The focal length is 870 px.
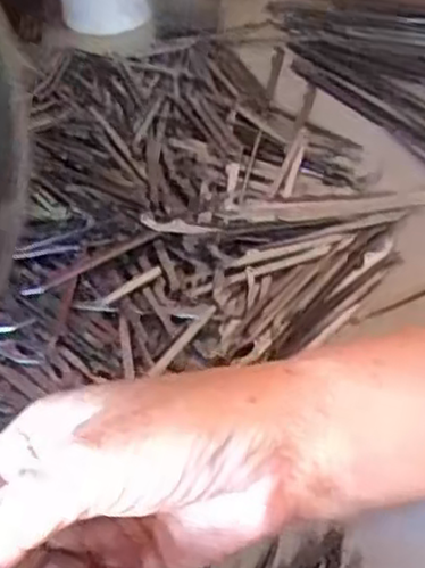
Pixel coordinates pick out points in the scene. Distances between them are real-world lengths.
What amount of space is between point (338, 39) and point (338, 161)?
0.415 ft

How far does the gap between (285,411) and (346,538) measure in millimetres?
78

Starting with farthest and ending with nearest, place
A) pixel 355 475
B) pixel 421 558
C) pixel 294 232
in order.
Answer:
pixel 294 232, pixel 421 558, pixel 355 475

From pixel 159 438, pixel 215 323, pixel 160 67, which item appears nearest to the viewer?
pixel 159 438

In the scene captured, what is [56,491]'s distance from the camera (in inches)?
9.44

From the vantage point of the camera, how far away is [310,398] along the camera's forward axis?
261mm

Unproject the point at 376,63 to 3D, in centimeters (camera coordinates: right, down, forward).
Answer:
(10.2, -13.6, 54.1)

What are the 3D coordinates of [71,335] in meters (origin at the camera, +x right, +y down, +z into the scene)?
(-0.063, 0.023, 0.389)

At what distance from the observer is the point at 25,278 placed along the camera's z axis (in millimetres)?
418

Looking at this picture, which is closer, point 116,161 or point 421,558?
point 421,558

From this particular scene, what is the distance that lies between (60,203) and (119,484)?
228 millimetres

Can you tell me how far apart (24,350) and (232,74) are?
254 mm

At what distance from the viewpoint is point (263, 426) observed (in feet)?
0.831

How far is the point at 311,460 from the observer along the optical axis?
264mm

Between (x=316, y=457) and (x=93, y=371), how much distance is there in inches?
5.59

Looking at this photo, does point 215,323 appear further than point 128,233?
No

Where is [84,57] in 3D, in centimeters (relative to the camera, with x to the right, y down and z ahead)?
(-8.3, -14.6, 57.2)

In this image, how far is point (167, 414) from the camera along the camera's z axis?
0.815ft

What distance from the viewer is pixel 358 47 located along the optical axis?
1.815 feet

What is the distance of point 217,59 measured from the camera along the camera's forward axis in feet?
1.853

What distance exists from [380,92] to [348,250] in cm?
14.9

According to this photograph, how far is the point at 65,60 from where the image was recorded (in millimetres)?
568

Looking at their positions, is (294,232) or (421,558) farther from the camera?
(294,232)
